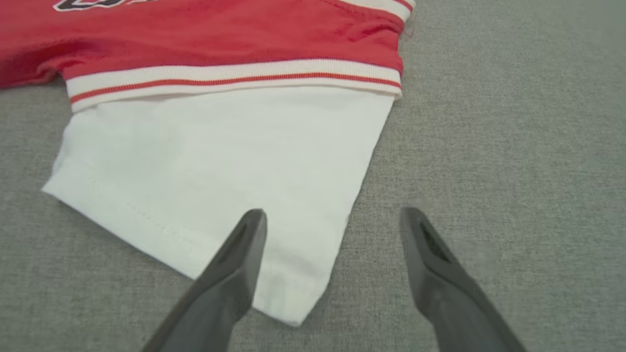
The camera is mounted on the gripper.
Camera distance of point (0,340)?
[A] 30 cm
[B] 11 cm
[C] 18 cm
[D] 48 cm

[B]

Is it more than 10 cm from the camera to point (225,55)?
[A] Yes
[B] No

[A]

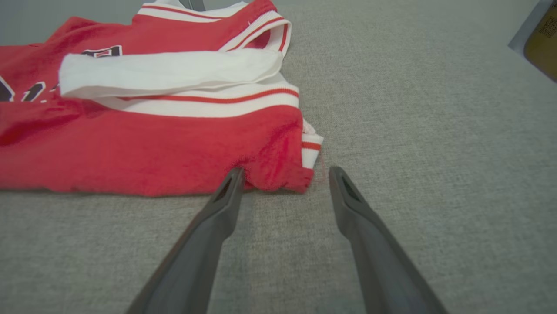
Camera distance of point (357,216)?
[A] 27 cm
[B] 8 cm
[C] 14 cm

[B]

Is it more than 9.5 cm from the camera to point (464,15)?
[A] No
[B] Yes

[B]

